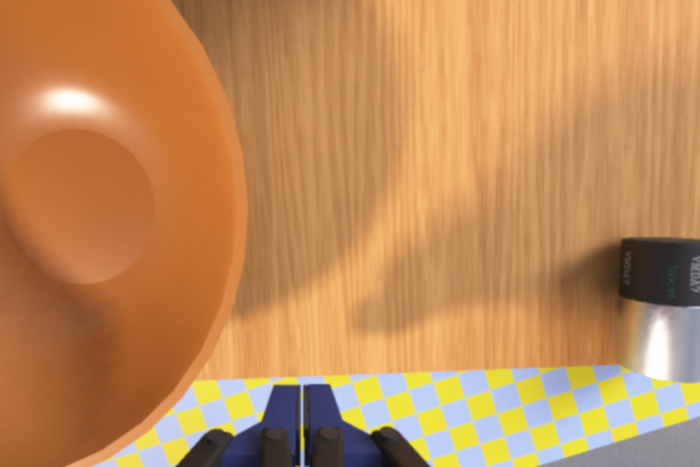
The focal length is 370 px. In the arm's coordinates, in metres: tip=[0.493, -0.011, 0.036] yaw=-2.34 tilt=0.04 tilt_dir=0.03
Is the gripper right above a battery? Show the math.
Battery: at (660, 308)
Where the gripper would land: (304, 359)
Offset right in the image: about 0.128 m
Offset up in the image: about 0.029 m
Image right, in the arm's axes = (cos(yaw), sin(yaw)) = (cos(-2.34), sin(-2.34)) = (-0.696, -0.718)
Image up, in the arm's axes = (-sin(yaw), cos(yaw)) = (0.718, -0.696)
Move = offset right * image right + offset up * image up = 0.128 * (-0.696, -0.718) + 0.029 * (0.718, -0.696) = (-0.068, -0.112) m
New position = tip + move = (0.493, -0.011) + (-0.068, -0.112) = (0.425, -0.123) m
Length of the move = sqrt((-0.068)^2 + (-0.112)^2) = 0.131 m
Lined up (within 0.02 m)? 0.131 >= 0.02, so no
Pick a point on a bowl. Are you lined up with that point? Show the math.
Bowl: at (62, 212)
Where the gripper would land: (304, 359)
Offset right in the image: about -0.097 m
Offset up in the image: about 0.065 m
Image right, in the arm's axes = (cos(yaw), sin(yaw)) = (cos(-2.34), sin(-2.34)) = (-0.696, -0.718)
Image up, in the arm's axes = (-sin(yaw), cos(yaw)) = (0.718, -0.696)
Move = offset right * image right + offset up * image up = -0.097 * (-0.696, -0.718) + 0.065 * (0.718, -0.696) = (0.114, 0.024) m
New position = tip + move = (0.493, -0.011) + (0.114, 0.024) = (0.607, 0.013) m
Length of the move = sqrt(0.114^2 + 0.024^2) = 0.116 m
Lined up (within 0.02 m)? 0.116 >= 0.02, so no
